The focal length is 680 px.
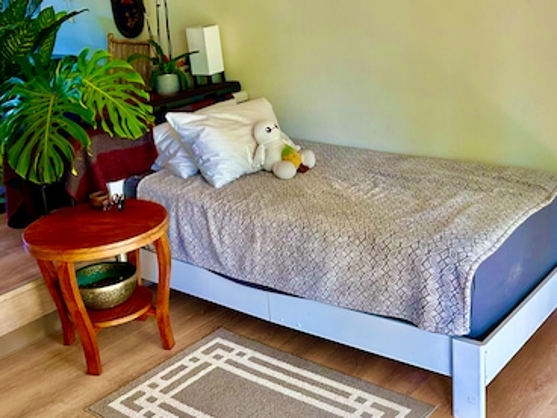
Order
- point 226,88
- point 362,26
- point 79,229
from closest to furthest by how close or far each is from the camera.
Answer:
point 79,229 < point 362,26 < point 226,88

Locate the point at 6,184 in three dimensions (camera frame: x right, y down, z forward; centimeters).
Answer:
(-135, -12, 342)

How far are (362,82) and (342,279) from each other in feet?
3.92

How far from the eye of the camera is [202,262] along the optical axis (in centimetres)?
276

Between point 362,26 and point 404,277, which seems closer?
point 404,277

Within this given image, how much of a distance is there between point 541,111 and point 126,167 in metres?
1.79

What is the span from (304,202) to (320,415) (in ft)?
2.52

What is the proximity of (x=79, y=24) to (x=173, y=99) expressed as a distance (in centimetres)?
142

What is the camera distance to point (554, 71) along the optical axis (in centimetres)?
256

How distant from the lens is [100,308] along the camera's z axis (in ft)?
8.61

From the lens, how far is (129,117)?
2.87 metres

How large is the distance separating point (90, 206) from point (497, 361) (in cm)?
160

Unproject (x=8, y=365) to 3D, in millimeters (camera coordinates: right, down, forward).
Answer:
(-1045, 605, 2680)

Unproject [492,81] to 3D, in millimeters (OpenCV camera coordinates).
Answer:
(865, -516, 2722)

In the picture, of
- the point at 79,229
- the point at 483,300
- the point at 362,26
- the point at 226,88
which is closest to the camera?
the point at 483,300

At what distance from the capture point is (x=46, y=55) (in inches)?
125

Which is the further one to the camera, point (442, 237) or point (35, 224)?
point (35, 224)

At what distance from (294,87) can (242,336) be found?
4.36ft

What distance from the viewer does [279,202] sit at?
8.45 ft

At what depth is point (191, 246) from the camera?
2.78 meters

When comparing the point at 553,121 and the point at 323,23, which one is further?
the point at 323,23

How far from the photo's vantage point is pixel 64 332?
2772 millimetres

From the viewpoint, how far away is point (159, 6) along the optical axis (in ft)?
12.6
